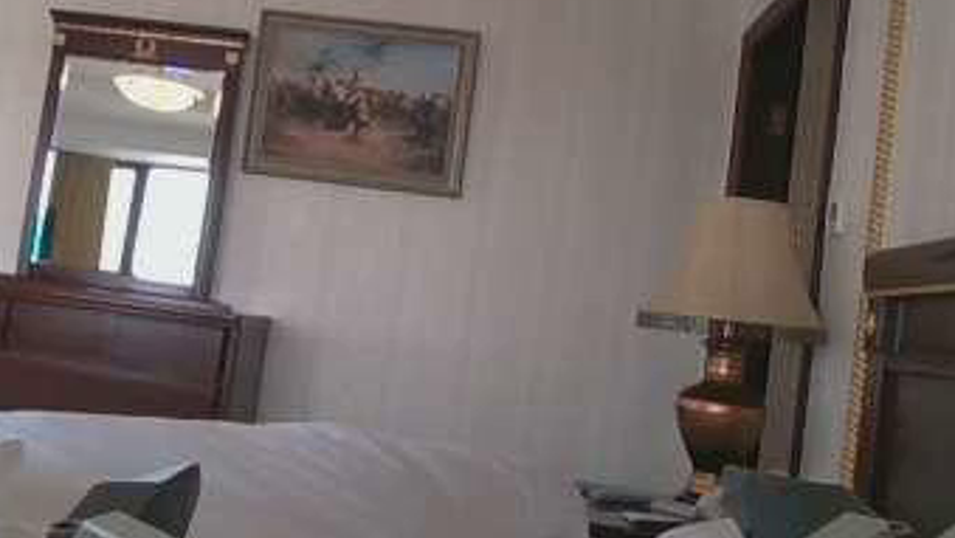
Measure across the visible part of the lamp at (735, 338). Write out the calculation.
Real span ~ 50.6 cm
Edge pixels: (699, 216), (763, 429)
Apparent span = sqrt((763 - 699)**2 + (429 - 216)**2) = 222 px
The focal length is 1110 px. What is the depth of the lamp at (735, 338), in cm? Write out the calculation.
Distance from the camera = focal length * real span / apparent span = 1110 * 50.6 / 222 = 253.0 cm
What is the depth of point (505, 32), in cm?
394.3
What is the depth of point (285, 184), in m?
3.942
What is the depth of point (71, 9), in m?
4.034
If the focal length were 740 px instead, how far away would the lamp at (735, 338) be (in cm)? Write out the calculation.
Distance from the camera = focal length * real span / apparent span = 740 * 50.6 / 222 = 168.7 cm
